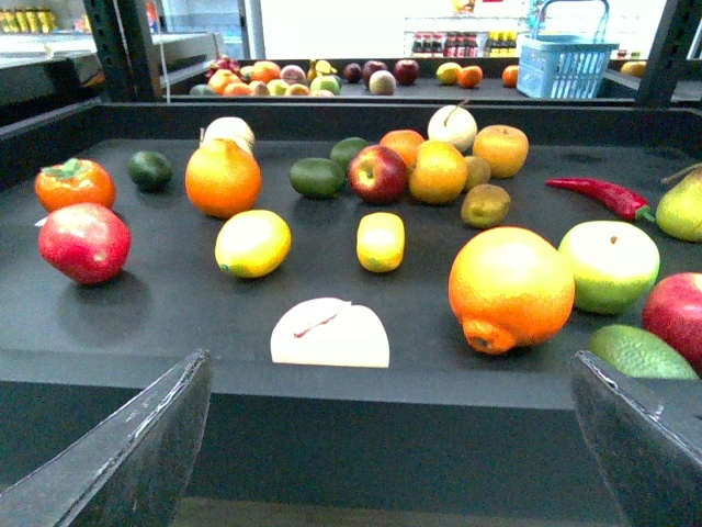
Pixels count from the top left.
The along-axis distance from the fingertips to the bright orange at pixel (510, 280) works out to 19.2 centimetres.
The bright orange at pixel (510, 280) is positioned to the gripper's right.
The camera is separated from the yellow-green apple at pixel (612, 257) by 36.6 centimetres.
